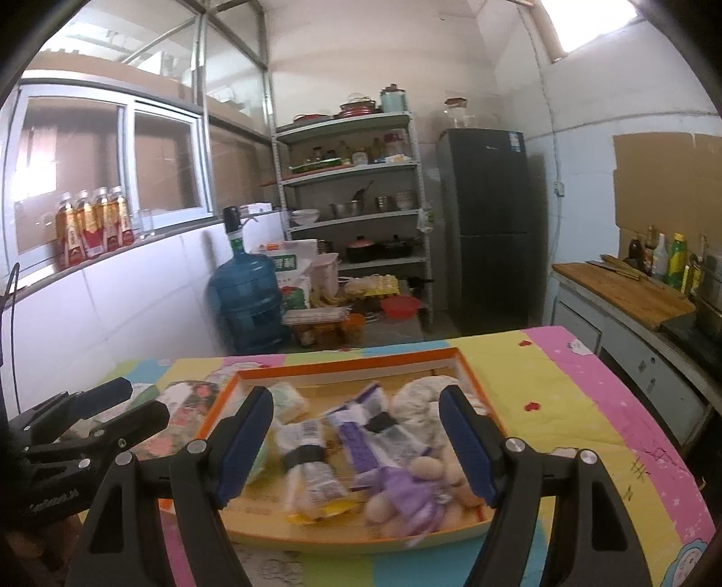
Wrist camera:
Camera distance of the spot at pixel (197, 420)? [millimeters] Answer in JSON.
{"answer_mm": 250}
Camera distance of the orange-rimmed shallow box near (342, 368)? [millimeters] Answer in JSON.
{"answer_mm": 347}
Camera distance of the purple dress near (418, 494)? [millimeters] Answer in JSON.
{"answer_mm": 158}
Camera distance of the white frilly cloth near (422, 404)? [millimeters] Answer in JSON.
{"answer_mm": 264}
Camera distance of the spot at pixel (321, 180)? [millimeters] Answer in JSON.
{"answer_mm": 1966}
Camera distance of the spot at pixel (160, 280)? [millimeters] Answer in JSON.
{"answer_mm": 717}
